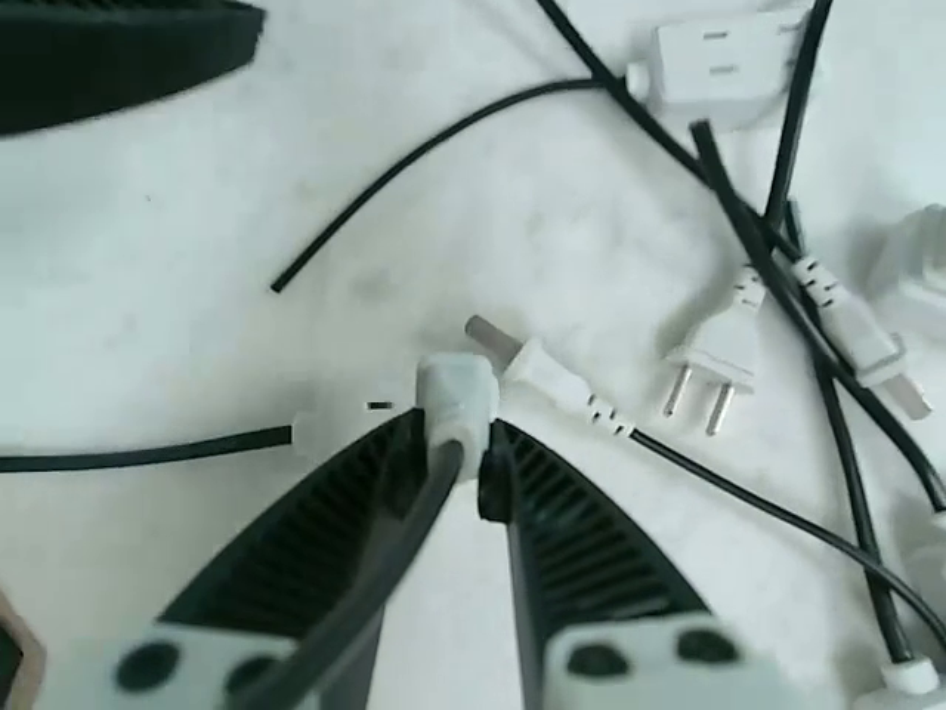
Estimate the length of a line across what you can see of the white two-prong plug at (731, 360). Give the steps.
True span ≈ 2.1 cm
Opposite edges: (693, 328), (754, 380)
Span in pixels = √((754 − 693)² + (380 − 328)²) = 80 px
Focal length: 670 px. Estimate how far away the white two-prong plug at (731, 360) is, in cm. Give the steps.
Distance = focal length × true span ÷ span in pixels = 670 × 2.1 ÷ 80 = 17.6 cm
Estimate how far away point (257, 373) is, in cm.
19.7
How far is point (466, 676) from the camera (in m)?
0.179
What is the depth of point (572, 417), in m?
0.194
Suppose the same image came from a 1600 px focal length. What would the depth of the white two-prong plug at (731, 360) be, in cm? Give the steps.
Distance = focal length × true span ÷ span in pixels = 1600 × 2.1 ÷ 80 = 42.0 cm
